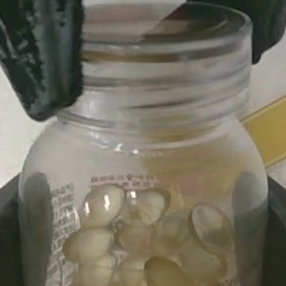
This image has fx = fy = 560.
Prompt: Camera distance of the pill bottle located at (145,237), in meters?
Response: It's about 0.096 m away.

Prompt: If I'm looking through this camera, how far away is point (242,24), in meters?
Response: About 0.097 m.

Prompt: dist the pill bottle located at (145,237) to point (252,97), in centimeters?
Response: My estimate is 23.0 cm.

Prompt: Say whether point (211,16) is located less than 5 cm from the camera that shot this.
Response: no

